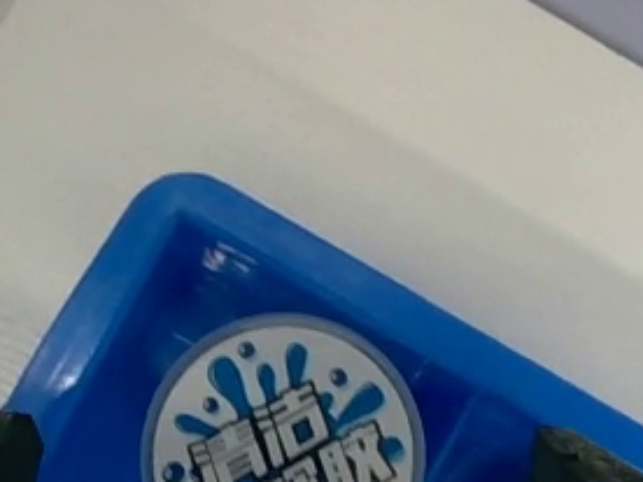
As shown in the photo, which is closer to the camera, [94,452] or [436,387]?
[436,387]

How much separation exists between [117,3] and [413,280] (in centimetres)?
12.4

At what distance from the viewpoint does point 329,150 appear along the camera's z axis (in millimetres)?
290

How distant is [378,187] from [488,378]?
4.03 inches

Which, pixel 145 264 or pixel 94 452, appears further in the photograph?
pixel 94 452

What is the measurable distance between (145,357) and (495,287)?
0.111m

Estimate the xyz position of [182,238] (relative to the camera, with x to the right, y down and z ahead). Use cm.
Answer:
(-3.1, 0.0, 20.3)

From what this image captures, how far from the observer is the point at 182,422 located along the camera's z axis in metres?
0.199

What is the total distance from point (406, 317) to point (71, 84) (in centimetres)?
14.0

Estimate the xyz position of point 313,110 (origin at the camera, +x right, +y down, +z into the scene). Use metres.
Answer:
(-0.003, -0.040, 0.291)

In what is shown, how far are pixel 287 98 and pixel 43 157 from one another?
3.01 inches

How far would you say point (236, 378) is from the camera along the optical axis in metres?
0.202

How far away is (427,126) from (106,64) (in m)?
0.101

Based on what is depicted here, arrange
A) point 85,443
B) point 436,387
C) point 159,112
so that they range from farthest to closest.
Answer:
point 159,112 > point 85,443 > point 436,387

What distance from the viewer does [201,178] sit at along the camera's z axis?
7.82 inches

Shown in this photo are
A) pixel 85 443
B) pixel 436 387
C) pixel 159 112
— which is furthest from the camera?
pixel 159 112

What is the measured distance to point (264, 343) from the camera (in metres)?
0.204

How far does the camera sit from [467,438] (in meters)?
0.251

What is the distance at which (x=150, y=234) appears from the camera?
195mm

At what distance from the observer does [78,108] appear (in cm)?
28.2

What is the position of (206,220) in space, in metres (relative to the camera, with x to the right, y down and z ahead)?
(-0.025, -0.004, 0.198)

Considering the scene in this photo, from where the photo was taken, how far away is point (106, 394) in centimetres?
26.6
